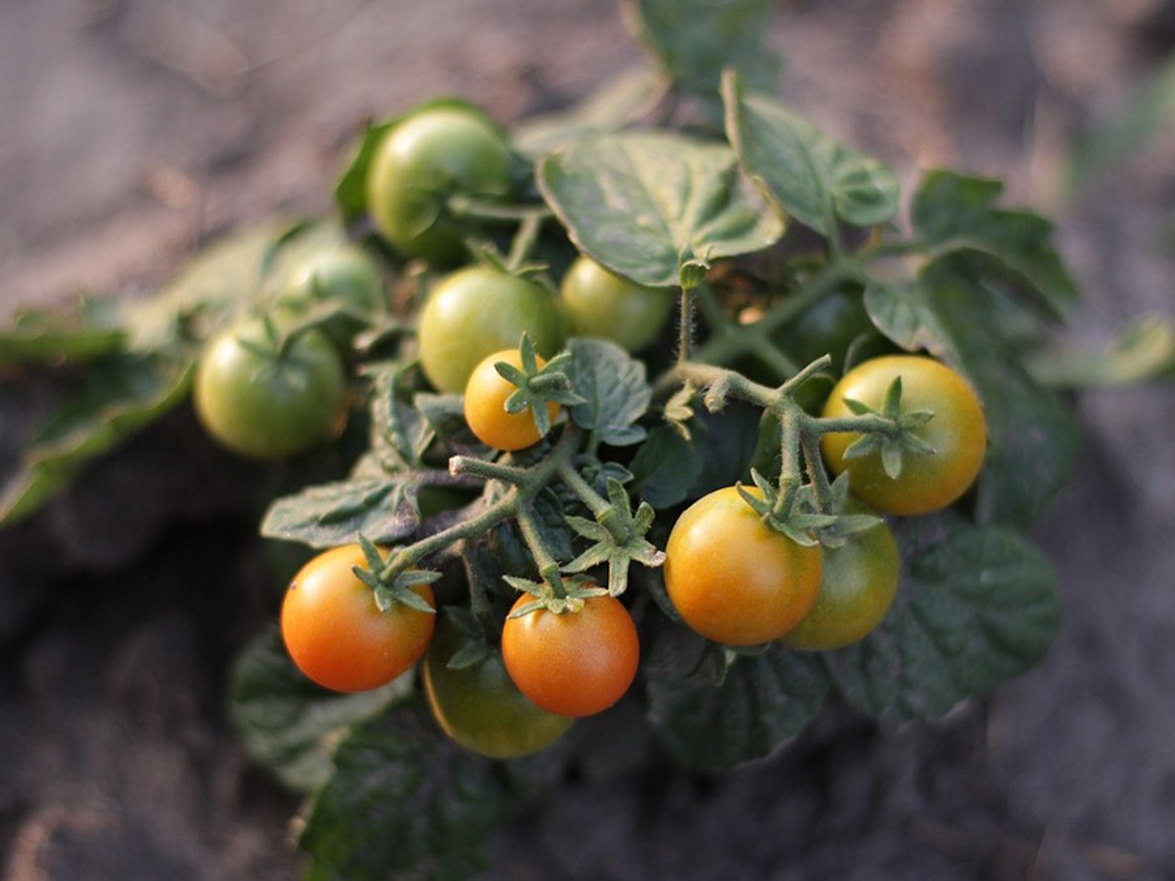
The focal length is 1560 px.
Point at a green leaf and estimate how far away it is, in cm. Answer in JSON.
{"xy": [996, 383], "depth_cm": 30.7}
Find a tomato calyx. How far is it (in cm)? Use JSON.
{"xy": [615, 538], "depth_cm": 24.9}
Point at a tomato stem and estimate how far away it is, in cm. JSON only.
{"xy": [539, 551], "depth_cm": 24.6}
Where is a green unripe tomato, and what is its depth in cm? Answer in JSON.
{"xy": [434, 178], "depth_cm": 31.3}
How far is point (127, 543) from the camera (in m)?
0.37
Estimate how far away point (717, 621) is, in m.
0.24
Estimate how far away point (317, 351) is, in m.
0.31
